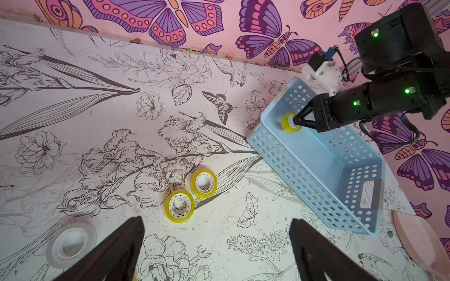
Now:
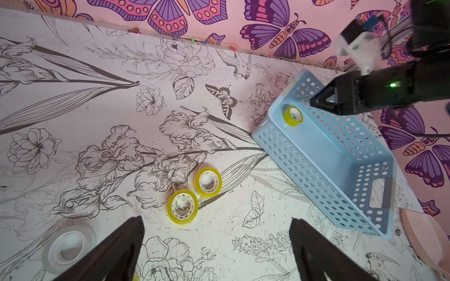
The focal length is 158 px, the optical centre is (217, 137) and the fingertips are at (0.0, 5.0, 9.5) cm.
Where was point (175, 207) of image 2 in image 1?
[172, 206]
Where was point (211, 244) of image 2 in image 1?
[207, 243]
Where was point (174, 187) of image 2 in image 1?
[171, 188]
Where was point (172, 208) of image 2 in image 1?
[169, 207]
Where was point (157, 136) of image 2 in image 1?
[156, 139]
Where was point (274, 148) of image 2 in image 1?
[267, 151]
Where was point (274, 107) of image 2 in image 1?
[266, 113]
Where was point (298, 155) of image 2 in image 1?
[289, 158]
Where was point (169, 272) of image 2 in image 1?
[166, 269]
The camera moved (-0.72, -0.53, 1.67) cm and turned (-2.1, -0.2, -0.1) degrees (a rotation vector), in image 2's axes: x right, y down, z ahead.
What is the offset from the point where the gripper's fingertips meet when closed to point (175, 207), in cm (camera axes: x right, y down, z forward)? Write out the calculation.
Match in image 1: (172, 206)
Lens distortion: small
Without the rotation = (172, 206) rotated by (2.1, 0.2, 0.1) degrees = (173, 199)
Shift in y = 199 - 207 = -8 px, too small to triangulate
Depth ≈ 25.3 cm
Right of the camera ≈ -6.8 cm
Down from the camera ≈ 10.4 cm
From the fingertips = (right, down, depth) - fingertips = (-6.8, 10.4, 25.3) - (0.0, 5.0, 9.5) = (-6.8, 5.4, 15.8) cm
Between the fingers? no
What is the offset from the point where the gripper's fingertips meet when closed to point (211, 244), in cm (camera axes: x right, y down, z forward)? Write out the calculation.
Match in image 1: (207, 243)
Lens distortion: small
Without the rotation = (207, 243) rotated by (2.1, 0.2, 0.1) degrees = (208, 235)
Shift in y = 235 - 244 = -9 px, too small to triangulate
Depth ≈ 25.2 cm
Right of the camera ≈ -0.9 cm
Down from the camera ≈ 16.0 cm
From the fingertips = (right, down, depth) - fingertips = (-0.9, 16.0, 25.2) - (0.0, 5.0, 9.5) = (-0.9, 11.0, 15.7) cm
Between the fingers? no
